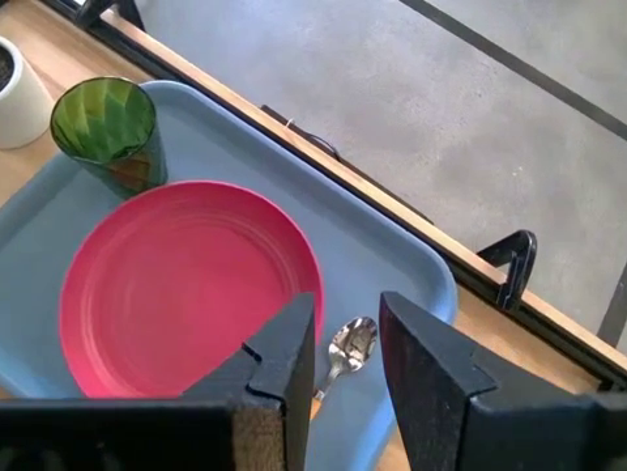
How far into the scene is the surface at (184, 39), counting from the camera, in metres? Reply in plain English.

I'd estimate 1.6 m.

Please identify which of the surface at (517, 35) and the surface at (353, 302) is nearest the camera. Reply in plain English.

The surface at (353, 302), by the look of it.

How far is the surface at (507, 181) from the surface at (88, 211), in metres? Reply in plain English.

Just about 1.4 m.

